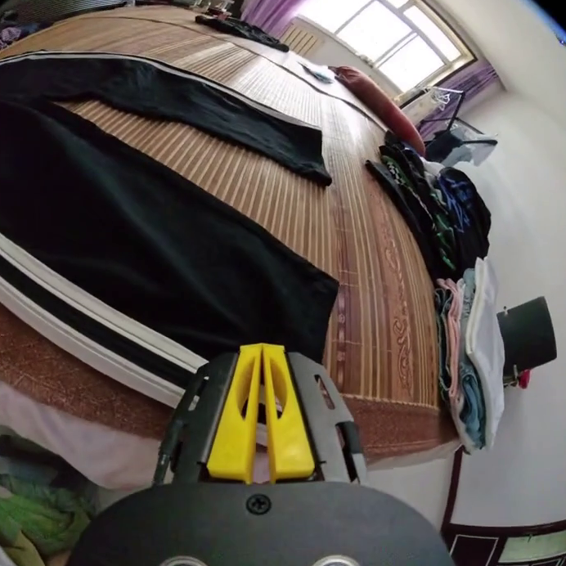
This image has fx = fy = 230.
<question>Compared with the spot at pixel x=268, y=161, is the spot at pixel x=281, y=136 closer to the camera?
A) Yes B) No</question>
<answer>B</answer>
<question>Which lies at the greater depth: the spot at pixel x=343, y=307 or the spot at pixel x=379, y=192?
A) the spot at pixel x=379, y=192 B) the spot at pixel x=343, y=307</question>
<answer>A</answer>
<question>farther from camera: the spot at pixel x=372, y=410 or the spot at pixel x=251, y=527?
A) the spot at pixel x=251, y=527 B) the spot at pixel x=372, y=410</question>
<answer>B</answer>
